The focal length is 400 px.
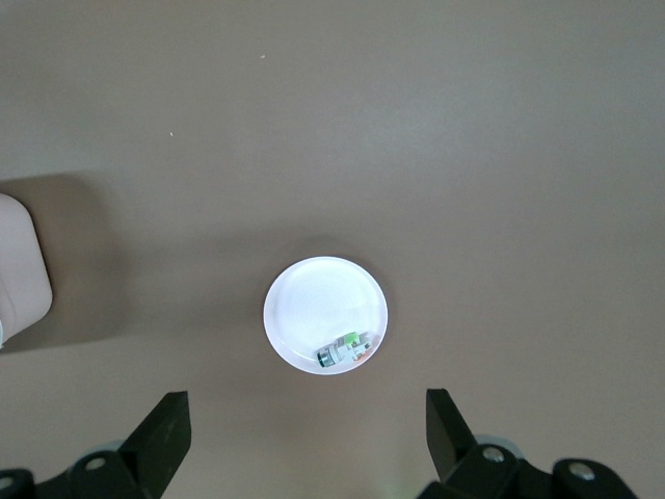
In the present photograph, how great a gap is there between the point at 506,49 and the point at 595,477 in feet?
1.928

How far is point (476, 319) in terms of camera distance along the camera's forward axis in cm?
61.6

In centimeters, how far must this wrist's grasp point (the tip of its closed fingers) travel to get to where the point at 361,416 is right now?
52.7

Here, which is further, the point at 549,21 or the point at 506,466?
the point at 549,21

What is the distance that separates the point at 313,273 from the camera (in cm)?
60.0

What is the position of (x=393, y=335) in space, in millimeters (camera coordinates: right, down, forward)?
(90, 130, 621)

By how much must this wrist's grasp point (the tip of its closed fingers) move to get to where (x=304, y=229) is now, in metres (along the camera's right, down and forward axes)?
(-0.033, -0.092, 0.429)

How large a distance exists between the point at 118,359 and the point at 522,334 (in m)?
0.633

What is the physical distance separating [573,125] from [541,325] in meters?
0.299

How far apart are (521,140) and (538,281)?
0.210 metres

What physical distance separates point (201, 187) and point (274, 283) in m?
0.175

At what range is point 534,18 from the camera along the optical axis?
1.768ft

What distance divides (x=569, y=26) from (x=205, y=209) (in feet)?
1.859

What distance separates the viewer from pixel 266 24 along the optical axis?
542 millimetres

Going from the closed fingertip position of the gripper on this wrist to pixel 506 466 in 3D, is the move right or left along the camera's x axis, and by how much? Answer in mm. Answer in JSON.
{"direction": "right", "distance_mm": 54}

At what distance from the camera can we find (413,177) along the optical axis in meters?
0.578

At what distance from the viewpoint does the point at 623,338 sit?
0.620m

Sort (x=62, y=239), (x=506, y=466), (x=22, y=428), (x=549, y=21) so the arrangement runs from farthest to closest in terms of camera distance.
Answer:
(x=22, y=428) → (x=62, y=239) → (x=549, y=21) → (x=506, y=466)

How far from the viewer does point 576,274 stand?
23.70 inches

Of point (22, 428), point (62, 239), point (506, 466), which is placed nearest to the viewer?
point (506, 466)

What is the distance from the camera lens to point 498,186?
0.580 meters

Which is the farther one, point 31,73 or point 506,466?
point 31,73

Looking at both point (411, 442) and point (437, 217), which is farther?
point (411, 442)

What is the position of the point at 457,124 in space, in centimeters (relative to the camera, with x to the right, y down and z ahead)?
(17.3, -17.9, 56.5)

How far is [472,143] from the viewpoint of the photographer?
569mm

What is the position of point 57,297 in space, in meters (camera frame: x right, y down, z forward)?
(-0.427, 0.072, 0.614)

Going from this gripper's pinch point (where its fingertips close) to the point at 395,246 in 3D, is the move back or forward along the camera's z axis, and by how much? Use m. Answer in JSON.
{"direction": "forward", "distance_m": 0.433}
